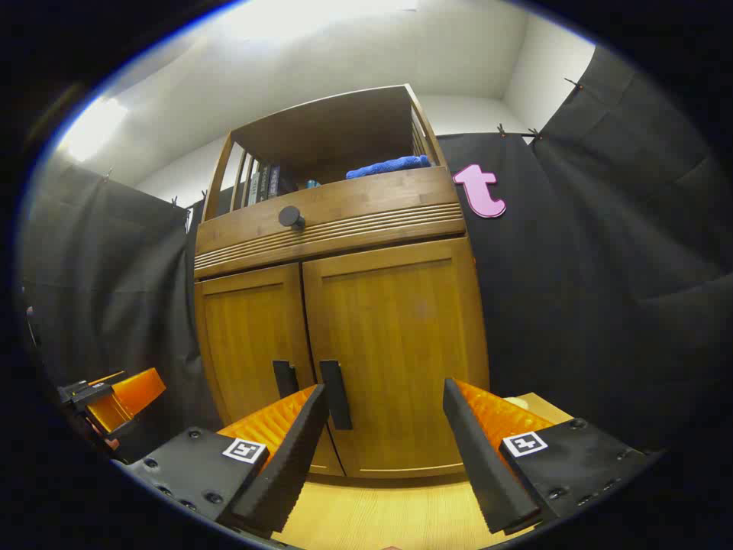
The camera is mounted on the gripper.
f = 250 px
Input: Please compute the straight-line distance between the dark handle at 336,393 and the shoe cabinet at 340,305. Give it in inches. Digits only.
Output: 6.6
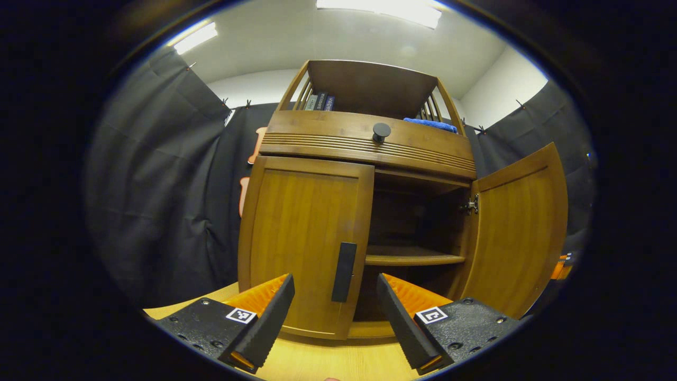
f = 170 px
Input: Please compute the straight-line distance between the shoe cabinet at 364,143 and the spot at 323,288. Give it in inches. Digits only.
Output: 14.4
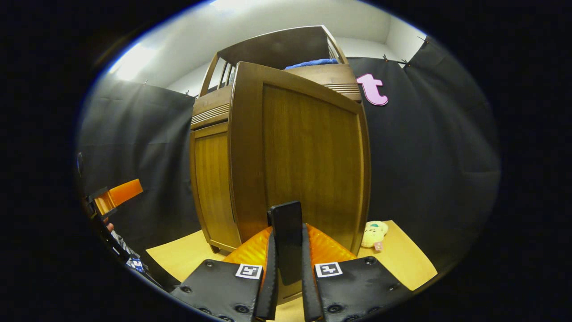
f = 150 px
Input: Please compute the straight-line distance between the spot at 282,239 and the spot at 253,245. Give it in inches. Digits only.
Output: 1.1
